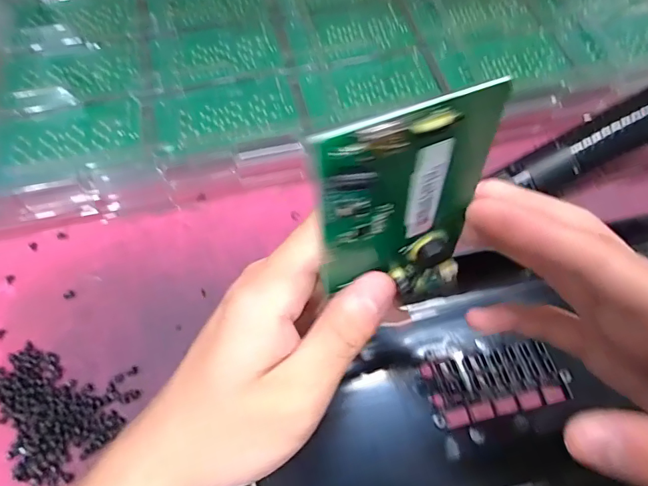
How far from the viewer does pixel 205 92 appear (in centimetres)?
35.2

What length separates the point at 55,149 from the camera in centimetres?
32.9

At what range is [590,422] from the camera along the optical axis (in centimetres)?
15.7

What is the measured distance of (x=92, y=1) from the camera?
39.5 cm

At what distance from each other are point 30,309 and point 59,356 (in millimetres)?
39

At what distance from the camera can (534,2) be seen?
408mm

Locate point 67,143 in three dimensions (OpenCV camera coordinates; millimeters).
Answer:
(-188, -74, 330)

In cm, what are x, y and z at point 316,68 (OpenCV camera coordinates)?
(-0.7, -14.5, 36.5)

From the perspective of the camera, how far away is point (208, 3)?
401 millimetres

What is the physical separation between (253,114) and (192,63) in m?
0.077

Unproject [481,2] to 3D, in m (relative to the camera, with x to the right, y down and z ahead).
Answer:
(0.145, -0.224, 0.406)

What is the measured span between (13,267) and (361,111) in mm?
272

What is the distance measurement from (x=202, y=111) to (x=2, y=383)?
218 millimetres

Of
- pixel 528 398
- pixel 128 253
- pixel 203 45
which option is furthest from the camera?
pixel 203 45

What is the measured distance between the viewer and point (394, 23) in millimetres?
393

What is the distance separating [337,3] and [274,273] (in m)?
0.325

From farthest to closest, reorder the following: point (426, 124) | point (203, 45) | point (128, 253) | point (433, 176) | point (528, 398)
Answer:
point (203, 45)
point (128, 253)
point (528, 398)
point (433, 176)
point (426, 124)

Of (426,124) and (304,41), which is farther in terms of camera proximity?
(304,41)

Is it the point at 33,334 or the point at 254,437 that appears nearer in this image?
the point at 254,437

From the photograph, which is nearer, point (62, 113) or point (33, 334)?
point (33, 334)

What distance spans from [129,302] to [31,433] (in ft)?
0.282

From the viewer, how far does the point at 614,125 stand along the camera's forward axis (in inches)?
12.11

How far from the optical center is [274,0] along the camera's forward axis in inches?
15.81
